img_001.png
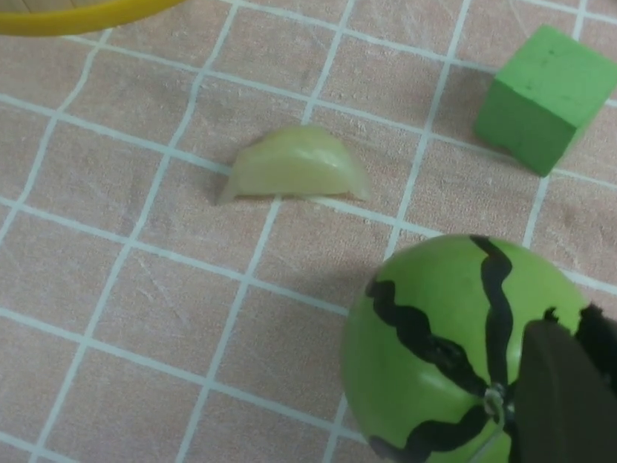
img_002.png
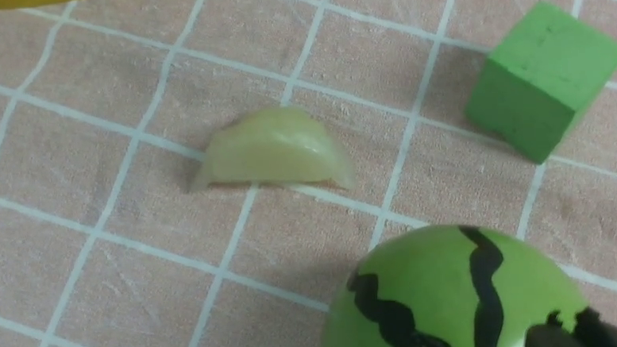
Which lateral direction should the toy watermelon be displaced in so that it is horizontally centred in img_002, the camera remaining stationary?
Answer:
left
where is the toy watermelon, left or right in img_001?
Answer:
right
